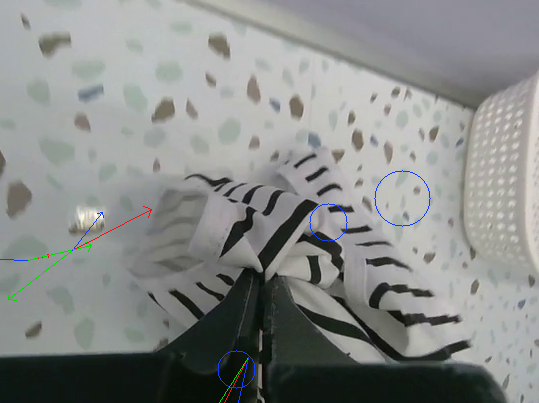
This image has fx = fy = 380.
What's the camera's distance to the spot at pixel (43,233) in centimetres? 23.2 centimetres
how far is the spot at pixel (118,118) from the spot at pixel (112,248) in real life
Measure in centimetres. 8.5 centimetres
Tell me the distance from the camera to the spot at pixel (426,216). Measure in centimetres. 39.8 centimetres
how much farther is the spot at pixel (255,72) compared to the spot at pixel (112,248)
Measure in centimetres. 5.6 centimetres
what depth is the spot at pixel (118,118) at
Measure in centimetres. 25.5 centimetres
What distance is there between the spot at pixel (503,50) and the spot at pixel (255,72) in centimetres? 26.5 centimetres
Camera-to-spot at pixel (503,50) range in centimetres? 37.9 centimetres
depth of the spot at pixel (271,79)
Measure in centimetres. 31.2 centimetres
